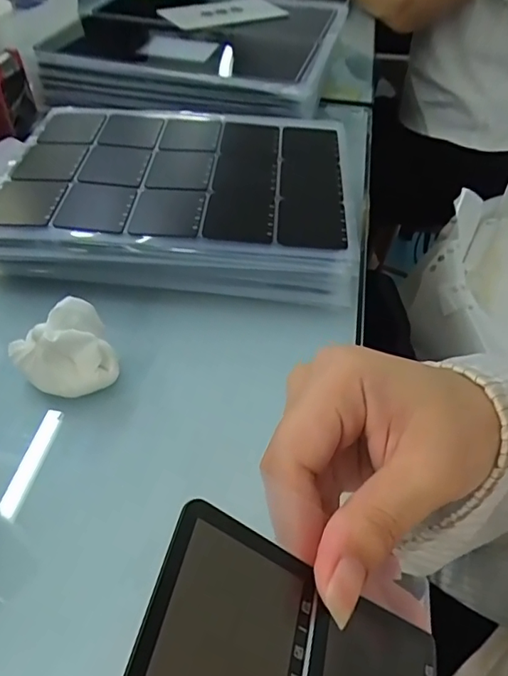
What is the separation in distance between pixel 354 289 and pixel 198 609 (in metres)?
0.276

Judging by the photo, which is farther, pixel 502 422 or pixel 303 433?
pixel 502 422

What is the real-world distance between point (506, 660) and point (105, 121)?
0.508m

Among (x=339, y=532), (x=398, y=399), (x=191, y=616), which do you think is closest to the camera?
(x=191, y=616)

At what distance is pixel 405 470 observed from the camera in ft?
0.546

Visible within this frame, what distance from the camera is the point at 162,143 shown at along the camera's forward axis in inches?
17.67

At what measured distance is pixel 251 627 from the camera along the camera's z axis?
13.4 centimetres

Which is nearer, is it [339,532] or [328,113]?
[339,532]

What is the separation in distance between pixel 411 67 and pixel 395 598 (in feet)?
3.675

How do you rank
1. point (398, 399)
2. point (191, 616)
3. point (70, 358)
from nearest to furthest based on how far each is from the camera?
point (191, 616) → point (398, 399) → point (70, 358)

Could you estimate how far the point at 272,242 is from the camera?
0.369 metres

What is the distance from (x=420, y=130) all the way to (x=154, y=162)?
2.517ft

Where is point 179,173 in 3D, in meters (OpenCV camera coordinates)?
(-0.059, -0.132, 0.417)

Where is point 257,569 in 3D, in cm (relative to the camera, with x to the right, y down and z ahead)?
(0.1, 6.3, 14.1)

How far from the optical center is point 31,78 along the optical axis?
0.572 m

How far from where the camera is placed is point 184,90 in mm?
547

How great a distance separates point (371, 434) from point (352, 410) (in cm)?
1.2

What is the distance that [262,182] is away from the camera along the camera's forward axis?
1.378 feet

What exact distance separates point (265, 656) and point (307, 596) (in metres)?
0.021

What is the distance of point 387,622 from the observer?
16.3cm

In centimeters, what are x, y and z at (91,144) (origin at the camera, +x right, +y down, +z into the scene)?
(-13.9, -16.5, 44.5)

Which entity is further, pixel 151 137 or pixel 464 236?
pixel 464 236

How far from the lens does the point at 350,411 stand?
0.577ft
